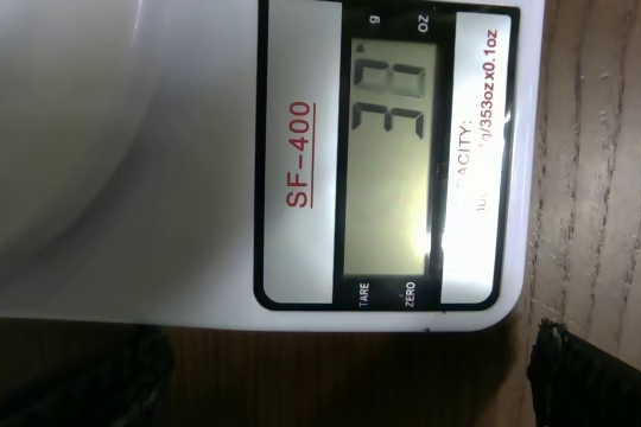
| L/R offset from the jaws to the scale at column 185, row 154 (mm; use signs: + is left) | 36 |
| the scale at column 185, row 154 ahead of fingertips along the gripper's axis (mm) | 10 |
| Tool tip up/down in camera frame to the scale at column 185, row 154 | up |
